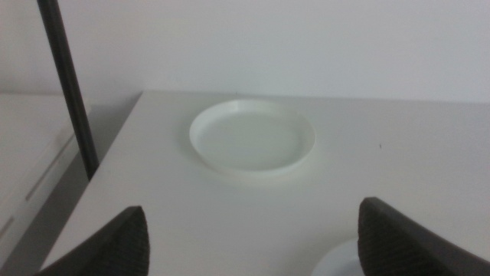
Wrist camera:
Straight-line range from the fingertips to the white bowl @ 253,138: 418 mm.
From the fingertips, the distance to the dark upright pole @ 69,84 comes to 362 mm.
